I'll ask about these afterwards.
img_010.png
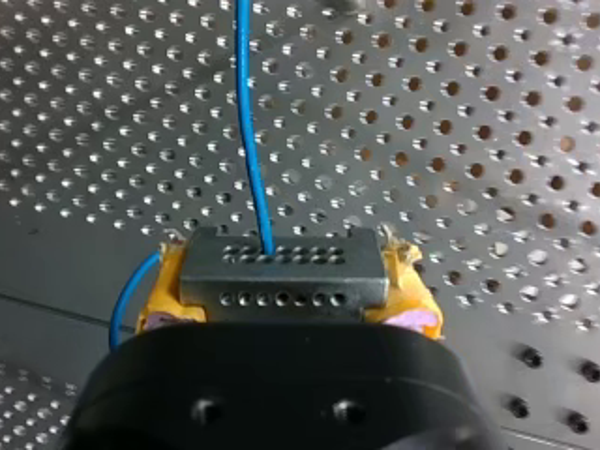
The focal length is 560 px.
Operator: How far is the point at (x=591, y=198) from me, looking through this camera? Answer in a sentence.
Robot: It's 0.294m away.
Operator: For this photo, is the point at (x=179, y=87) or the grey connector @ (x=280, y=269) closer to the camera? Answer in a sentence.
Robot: The grey connector @ (x=280, y=269) is closer to the camera.
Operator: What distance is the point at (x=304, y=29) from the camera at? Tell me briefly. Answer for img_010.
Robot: Estimated at 0.314m.
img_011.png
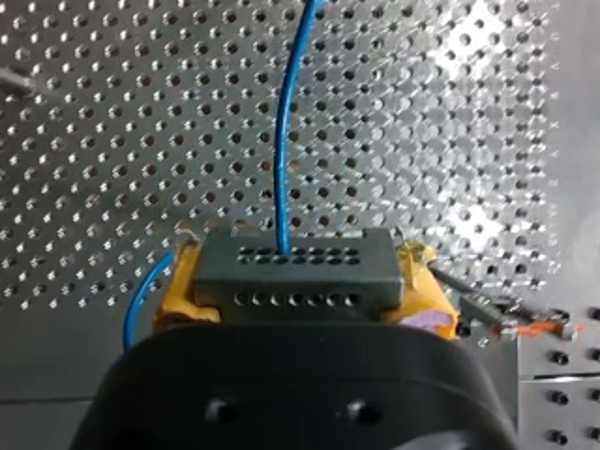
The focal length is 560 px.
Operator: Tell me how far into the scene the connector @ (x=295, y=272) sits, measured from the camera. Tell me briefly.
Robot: About 0.117m.
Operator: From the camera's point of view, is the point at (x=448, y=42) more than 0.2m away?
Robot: yes
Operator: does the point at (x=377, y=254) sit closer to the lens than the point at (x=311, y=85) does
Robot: yes
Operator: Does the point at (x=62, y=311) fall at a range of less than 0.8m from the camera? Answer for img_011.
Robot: yes
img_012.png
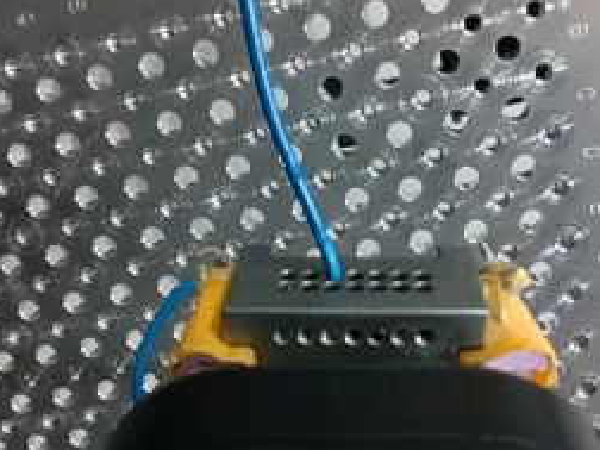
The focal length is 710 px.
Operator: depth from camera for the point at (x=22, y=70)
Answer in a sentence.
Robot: The depth is 0.266m.
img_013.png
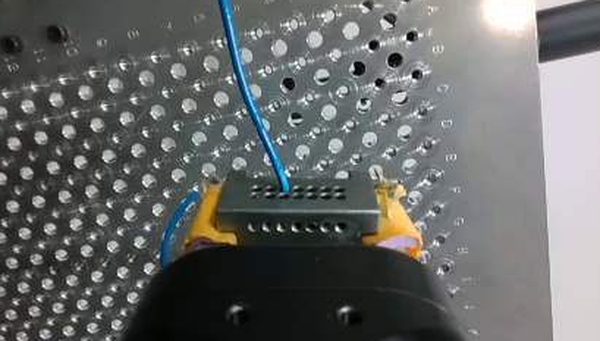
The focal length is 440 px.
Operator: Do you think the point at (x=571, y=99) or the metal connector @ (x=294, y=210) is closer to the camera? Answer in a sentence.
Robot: The nearer one is the metal connector @ (x=294, y=210).
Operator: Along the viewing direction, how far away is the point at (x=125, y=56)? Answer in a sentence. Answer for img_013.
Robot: The camera is 0.255m from the point at (x=125, y=56).
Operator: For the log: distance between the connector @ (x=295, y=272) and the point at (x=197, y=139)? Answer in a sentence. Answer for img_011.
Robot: It's about 0.290m.
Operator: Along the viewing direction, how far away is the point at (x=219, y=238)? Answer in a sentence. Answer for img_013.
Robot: The camera is 0.117m from the point at (x=219, y=238).
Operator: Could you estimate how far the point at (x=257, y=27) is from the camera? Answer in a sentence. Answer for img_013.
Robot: It's roughly 0.243m from the lens.
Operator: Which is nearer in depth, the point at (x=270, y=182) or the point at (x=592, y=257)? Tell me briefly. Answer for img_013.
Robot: Should be the point at (x=270, y=182).
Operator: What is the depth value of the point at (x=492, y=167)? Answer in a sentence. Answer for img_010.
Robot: The depth is 0.303m.
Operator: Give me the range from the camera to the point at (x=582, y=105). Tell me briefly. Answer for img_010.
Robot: Approximately 0.289m.
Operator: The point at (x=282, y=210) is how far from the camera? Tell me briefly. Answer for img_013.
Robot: Roughly 0.116m.
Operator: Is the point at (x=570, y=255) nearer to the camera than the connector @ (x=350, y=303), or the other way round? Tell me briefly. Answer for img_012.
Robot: Looks like the connector @ (x=350, y=303).
